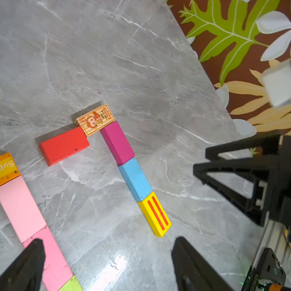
Question: From this vantage point, how far off is the point at (151, 72)? Tell me briefly.
Answer: I'd say 40.7 centimeters.

Question: Who's closer to the camera, the point at (48, 103) or the point at (279, 170)? Tell me briefly.
Answer: It's the point at (279, 170).

Question: Tell me how much more distant the point at (78, 72) is than the point at (14, 144). Tell me briefly.
Answer: 8.7 centimeters, approximately.

Question: Distance of the point at (194, 245) from the lens? Tell me briefly.
Answer: The point at (194, 245) sits about 35.0 centimeters away.

Question: Estimate the distance between the camera and the point at (208, 26). Tell me briefly.
Answer: 56.5 centimeters or so.

